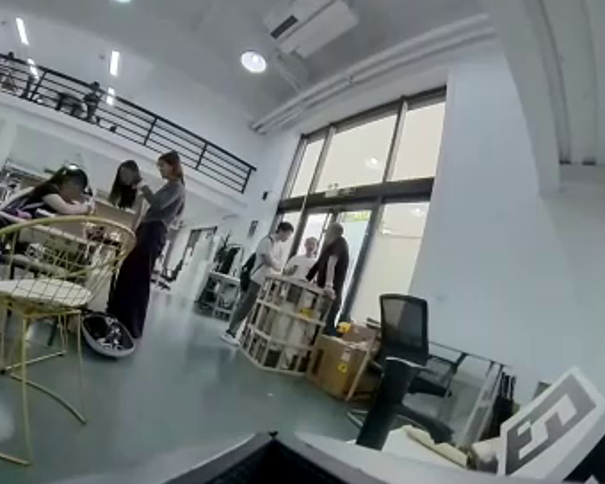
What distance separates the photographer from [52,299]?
0.578 meters

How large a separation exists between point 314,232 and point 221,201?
240.8cm

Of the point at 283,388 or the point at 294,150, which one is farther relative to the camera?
the point at 294,150

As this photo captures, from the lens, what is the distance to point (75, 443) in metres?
0.526

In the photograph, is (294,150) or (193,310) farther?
(294,150)

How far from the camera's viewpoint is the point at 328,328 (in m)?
2.601

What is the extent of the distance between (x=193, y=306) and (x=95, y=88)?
4.811 meters

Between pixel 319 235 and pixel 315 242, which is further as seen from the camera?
pixel 319 235

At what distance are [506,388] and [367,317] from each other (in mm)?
1818

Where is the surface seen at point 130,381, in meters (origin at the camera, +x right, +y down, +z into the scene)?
(-0.913, 0.717, 1.118)

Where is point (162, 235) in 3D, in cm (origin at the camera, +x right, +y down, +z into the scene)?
(-112.6, -8.3, 202.9)

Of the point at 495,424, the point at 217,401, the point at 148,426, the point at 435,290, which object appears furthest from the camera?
the point at 435,290

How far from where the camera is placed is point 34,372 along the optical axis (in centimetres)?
76.3

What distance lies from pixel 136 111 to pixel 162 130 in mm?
730

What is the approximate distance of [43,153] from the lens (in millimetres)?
4096

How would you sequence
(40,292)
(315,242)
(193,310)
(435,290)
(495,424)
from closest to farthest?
(40,292) < (495,424) < (435,290) < (315,242) < (193,310)

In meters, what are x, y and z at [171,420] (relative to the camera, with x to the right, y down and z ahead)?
(-0.576, 0.781, 0.926)

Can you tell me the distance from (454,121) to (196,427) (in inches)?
156.67

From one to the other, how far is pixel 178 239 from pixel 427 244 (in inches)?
265.19

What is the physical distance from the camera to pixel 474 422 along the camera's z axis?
5.388ft

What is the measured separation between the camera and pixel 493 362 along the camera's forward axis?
1458 millimetres

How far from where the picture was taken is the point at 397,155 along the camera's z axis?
158.65 inches

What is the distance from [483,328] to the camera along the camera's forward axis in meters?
2.104
